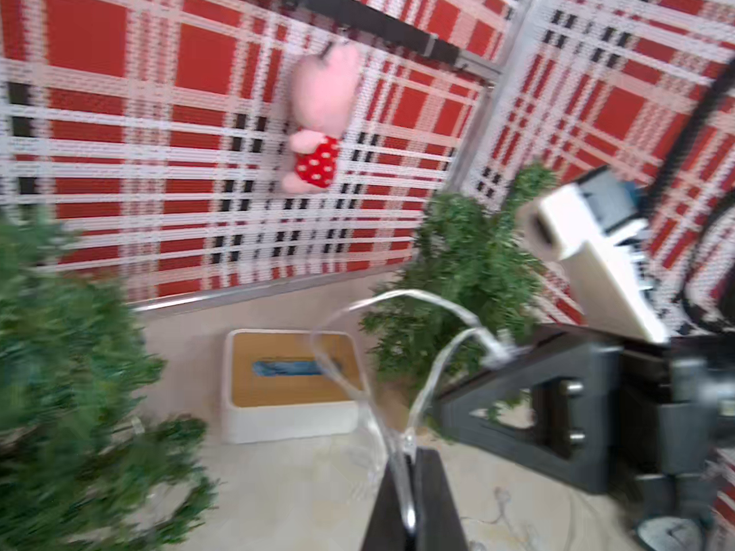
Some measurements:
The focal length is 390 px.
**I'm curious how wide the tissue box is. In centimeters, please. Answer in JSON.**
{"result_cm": 14.2}

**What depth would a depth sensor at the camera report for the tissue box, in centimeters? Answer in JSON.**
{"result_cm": 49.3}

